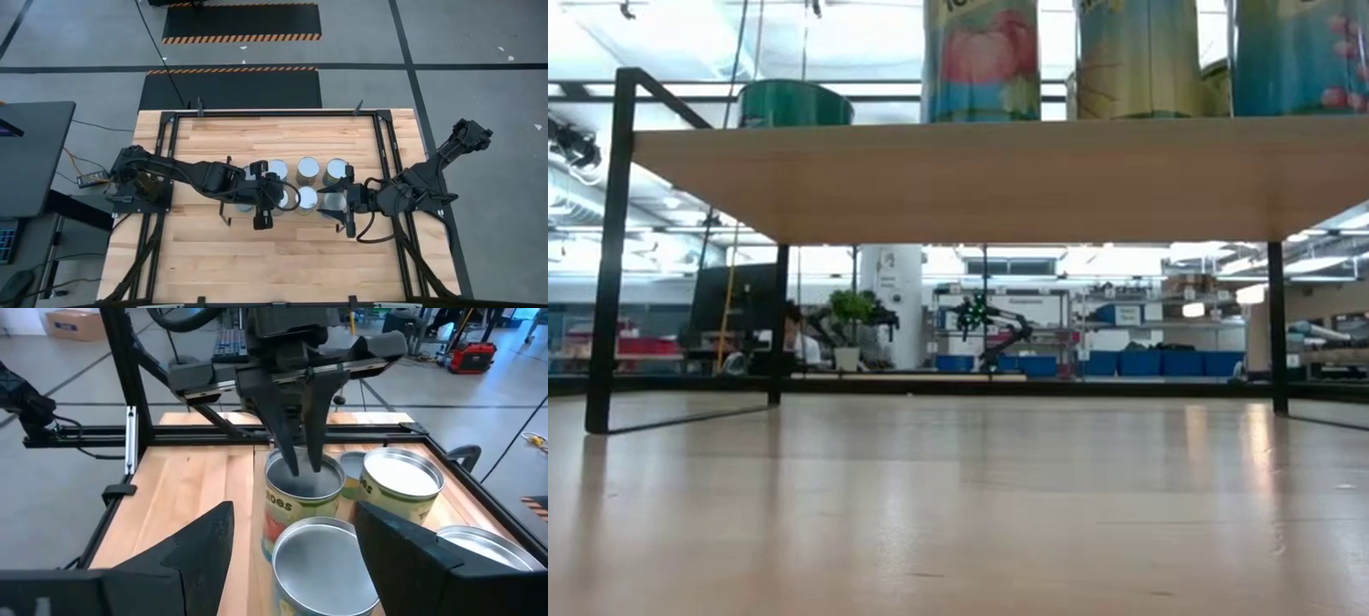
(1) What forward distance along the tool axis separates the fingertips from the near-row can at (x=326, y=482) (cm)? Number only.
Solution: 11.5
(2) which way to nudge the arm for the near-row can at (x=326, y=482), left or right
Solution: right
